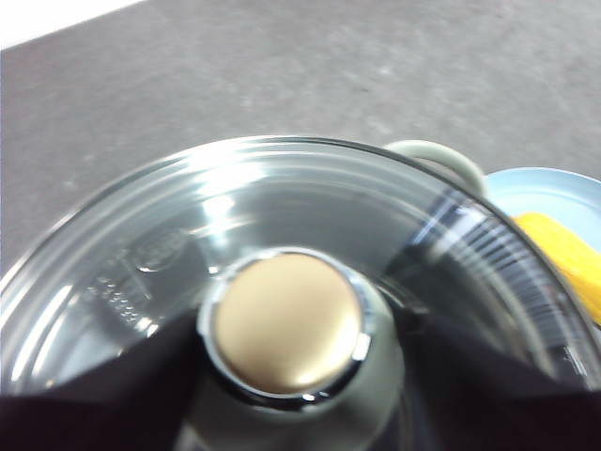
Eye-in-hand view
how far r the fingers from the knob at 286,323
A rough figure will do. 2 cm
